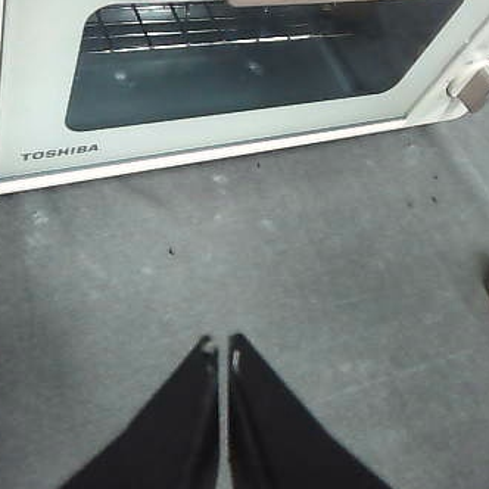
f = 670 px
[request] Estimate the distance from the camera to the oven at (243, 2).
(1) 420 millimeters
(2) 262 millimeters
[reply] (2) 262 millimeters
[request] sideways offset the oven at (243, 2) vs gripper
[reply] right: 8 millimeters
